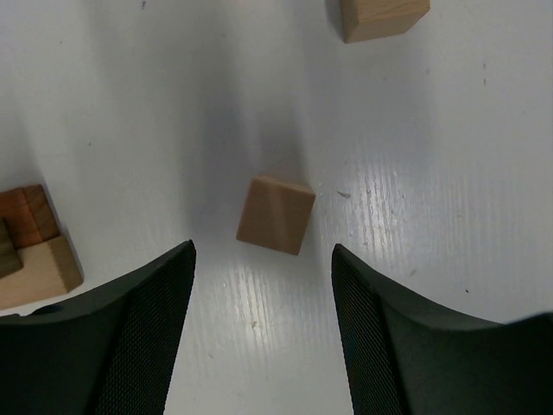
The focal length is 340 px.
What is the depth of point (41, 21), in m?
0.165
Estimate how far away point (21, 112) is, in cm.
17.4
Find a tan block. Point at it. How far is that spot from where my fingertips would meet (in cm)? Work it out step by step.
Where the fingertips would meet: pixel (261, 249), depth ≈ 14.9 cm
Tan block: pixel (277, 207), depth ≈ 14.8 cm
Forward = object depth - fingertip depth = 14.8 - 14.9 = -0.1 cm
Right of the fingertips ≈ 0.7 cm
Down from the fingertips ≈ -1.8 cm
Straight-line distance = √(forward² + right² + down²) = √((-0.1)² + 0.7² + (-1.8)²) = 1.9 cm
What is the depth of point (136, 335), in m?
0.090
